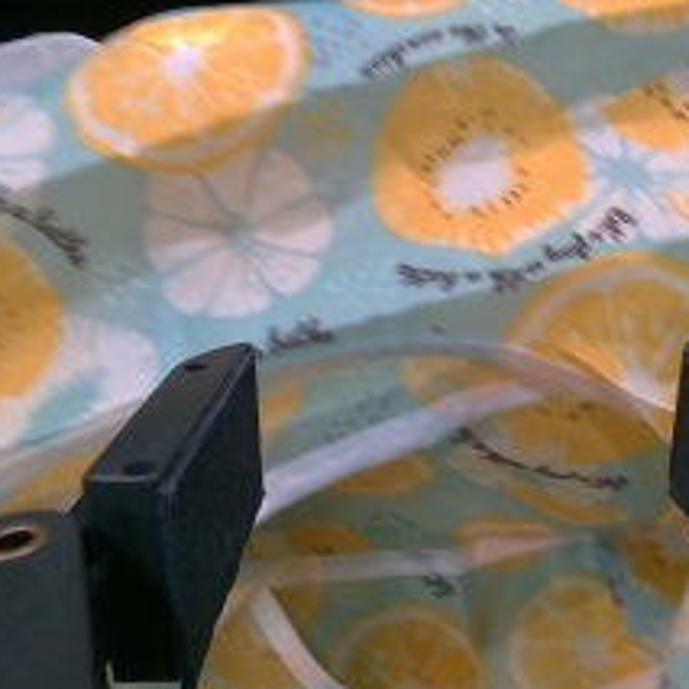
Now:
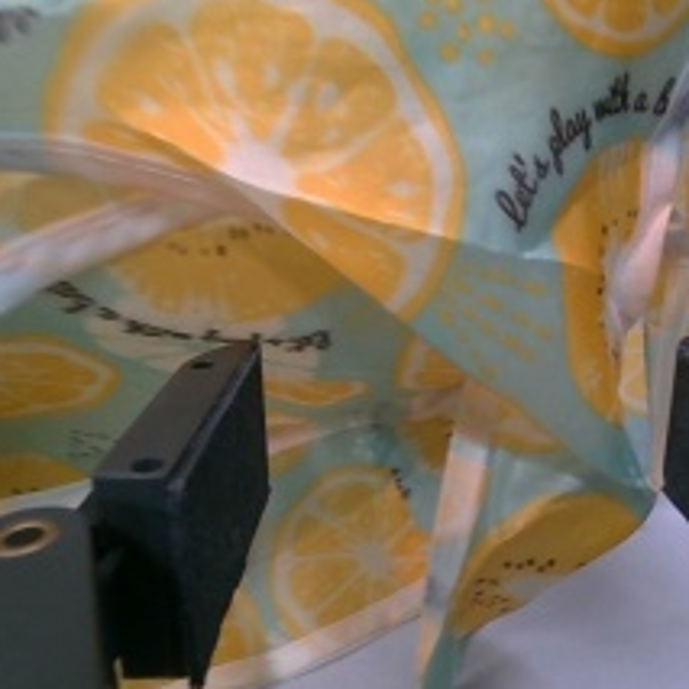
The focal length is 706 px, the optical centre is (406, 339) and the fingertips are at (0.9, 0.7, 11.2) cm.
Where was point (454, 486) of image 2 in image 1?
out of view
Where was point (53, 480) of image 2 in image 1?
[347, 545]
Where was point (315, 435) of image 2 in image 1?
[552, 542]
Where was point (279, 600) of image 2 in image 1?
[512, 672]
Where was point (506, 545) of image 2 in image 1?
out of view
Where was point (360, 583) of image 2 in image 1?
[578, 671]
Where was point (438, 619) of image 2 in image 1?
out of view
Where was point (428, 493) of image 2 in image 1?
[644, 605]
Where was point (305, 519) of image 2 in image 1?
[536, 609]
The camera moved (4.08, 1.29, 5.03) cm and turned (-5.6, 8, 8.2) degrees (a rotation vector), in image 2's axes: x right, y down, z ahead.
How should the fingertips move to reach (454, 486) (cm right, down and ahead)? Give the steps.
Match in image 1: out of view, so can't triangulate
Depth by eye ≈ 12.6 cm
Right of the camera = (x - centre x) × depth / focal length = (454 - 406) × 12.6 / 706 = 0.9 cm
Down from the camera = (y - centre y) × depth / focal length = (486 - 339) × 12.6 / 706 = 2.6 cm
From the fingertips = (right, down, depth) - fingertips = (0.9, 2.6, 12.6) - (0.9, 0.7, 11.2) = (0.0, 1.9, 1.4) cm
Between the fingers? no
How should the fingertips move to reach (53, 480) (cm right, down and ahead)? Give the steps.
Match in image 1: (347, 545)
Lens distortion: small
Corrected for the turn = (347, 545) rotated by (5.6, -8, -8.2) degrees = (274, 488)
Shift in x = 274 - 53 = 221 px
Pixels from centre = 274 - 406 = -132 px
Depth = (focal length × move right - pixels from centre × move ahead) / shift = (706 × 4.08 - (-132) × 5.03) / 221 = (2880.48 - (-663.96)) / 221 = 3544.44 / 221 = 16.0 cm
Right of the camera = (x - centre x) × depth / focal length = (53 - 406) × 16.0 / 706 = -8.0 cm
Down from the camera = (y - centre y) × depth / focal length = (480 - 339) × 16.0 / 706 = 3.2 cm
From the fingertips = (right, down, depth) - fingertips = (-8.0, 3.2, 16.0) - (0.9, 0.7, 11.2) = (-8.9, 2.5, 4.8) cm
Between the fingers? no
